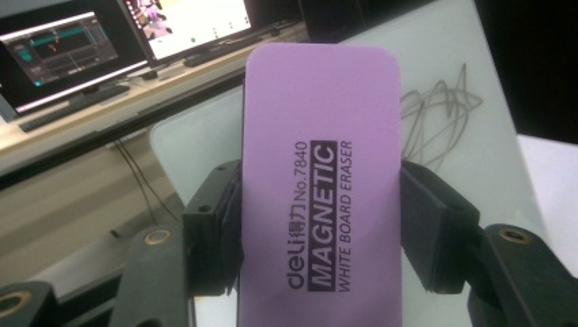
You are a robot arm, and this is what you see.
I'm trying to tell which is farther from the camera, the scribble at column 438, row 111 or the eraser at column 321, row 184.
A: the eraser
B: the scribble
B
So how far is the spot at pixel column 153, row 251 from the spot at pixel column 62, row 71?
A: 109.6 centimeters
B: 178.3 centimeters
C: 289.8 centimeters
B
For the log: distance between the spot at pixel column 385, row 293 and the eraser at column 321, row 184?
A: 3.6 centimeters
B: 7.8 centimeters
A
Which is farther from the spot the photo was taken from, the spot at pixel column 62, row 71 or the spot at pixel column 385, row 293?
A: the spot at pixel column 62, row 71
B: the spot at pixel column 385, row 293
A
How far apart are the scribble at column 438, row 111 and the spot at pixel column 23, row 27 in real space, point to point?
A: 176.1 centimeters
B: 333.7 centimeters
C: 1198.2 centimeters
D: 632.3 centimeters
A
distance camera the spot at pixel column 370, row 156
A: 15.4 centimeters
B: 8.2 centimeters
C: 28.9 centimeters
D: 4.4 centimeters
B
